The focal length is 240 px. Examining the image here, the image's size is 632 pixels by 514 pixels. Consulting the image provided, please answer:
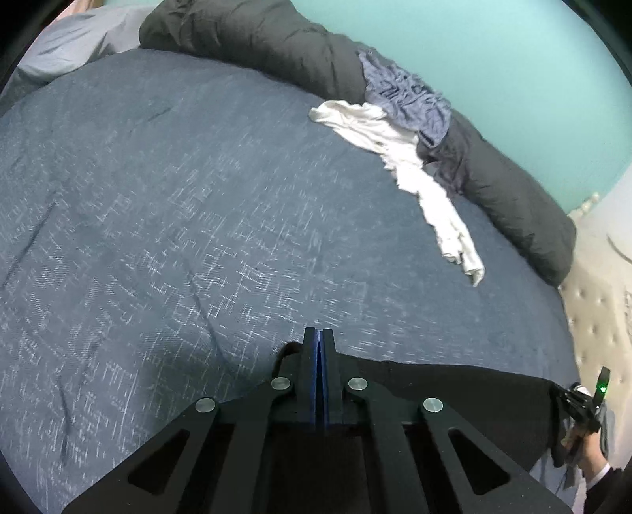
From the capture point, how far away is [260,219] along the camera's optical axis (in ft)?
0.709

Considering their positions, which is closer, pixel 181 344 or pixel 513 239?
pixel 181 344

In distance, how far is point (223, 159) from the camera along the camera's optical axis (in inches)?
9.35

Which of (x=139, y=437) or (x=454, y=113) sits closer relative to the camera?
(x=139, y=437)

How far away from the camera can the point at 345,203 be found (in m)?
0.292

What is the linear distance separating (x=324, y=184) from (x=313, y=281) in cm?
14.5

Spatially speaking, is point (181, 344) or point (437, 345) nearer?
point (181, 344)

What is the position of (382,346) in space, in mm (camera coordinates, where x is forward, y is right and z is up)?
(203, 57, -68)

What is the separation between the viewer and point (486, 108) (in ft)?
1.931

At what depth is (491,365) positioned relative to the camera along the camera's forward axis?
0.279 m

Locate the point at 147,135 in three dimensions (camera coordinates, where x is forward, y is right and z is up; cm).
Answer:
(20.2, -19.9, 15.8)

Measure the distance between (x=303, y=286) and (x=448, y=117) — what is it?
571 millimetres

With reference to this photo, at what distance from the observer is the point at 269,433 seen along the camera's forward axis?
5.8cm

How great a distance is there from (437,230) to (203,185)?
0.356 metres

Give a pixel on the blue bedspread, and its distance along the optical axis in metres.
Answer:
(178, 218), 0.177 metres

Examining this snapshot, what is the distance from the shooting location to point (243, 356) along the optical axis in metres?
0.149

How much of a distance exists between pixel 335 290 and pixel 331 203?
4.52 inches

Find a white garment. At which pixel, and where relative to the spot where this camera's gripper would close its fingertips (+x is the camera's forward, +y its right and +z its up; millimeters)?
[395,150], offset (299, 156, 272)

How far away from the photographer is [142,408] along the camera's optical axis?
9.7 centimetres
